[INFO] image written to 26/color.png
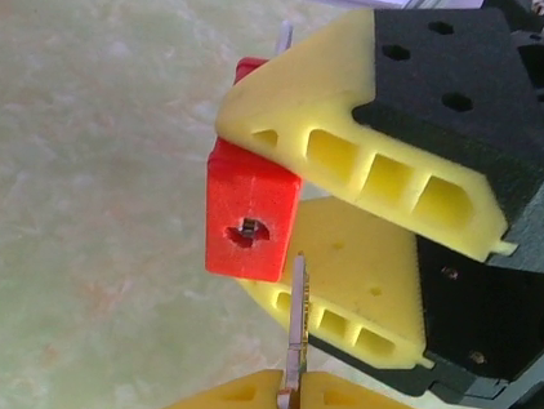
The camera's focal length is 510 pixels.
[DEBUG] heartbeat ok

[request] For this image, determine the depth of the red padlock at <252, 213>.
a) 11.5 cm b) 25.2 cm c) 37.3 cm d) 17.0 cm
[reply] a
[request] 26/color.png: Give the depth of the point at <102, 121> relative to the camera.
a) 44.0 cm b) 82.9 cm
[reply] a
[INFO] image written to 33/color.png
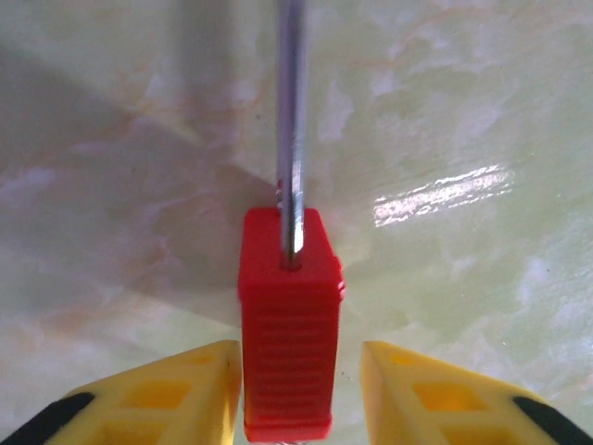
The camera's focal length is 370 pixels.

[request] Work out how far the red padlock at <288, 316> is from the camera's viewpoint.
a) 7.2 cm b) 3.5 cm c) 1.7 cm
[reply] a
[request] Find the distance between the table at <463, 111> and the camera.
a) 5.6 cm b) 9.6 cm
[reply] b
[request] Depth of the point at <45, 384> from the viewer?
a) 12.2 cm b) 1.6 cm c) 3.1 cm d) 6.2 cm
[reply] a
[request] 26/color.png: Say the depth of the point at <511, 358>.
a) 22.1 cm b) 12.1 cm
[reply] b
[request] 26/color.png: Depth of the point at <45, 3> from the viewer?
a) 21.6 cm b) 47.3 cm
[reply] b
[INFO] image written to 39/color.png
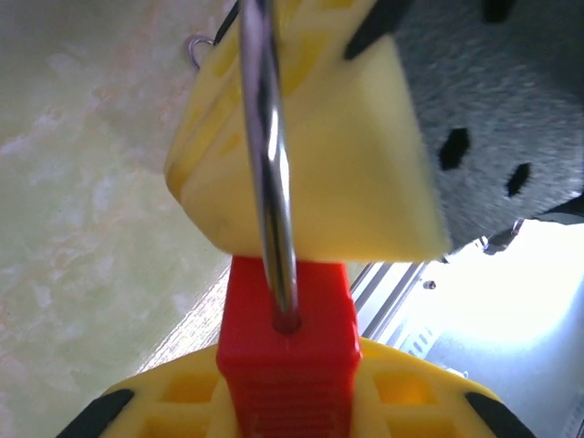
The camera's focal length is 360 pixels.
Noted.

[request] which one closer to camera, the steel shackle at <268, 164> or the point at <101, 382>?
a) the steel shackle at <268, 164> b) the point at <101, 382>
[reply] a
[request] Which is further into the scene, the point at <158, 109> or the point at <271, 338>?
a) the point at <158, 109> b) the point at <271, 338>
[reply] a
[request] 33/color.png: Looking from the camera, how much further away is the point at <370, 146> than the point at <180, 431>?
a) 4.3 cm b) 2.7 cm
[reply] a
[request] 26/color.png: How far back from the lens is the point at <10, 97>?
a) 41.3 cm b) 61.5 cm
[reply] a
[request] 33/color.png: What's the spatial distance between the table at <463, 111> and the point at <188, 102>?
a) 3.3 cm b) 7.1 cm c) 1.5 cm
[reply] b
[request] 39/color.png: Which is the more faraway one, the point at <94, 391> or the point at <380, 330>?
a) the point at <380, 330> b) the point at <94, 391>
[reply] a
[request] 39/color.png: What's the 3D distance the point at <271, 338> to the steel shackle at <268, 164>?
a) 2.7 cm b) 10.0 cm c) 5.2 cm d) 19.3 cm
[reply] a
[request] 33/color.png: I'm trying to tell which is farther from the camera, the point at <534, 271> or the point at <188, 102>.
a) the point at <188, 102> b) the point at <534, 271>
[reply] b
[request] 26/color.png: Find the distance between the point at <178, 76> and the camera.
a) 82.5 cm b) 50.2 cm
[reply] b
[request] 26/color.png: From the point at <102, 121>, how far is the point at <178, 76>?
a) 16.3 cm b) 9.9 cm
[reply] b
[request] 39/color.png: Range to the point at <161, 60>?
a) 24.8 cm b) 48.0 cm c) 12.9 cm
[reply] a
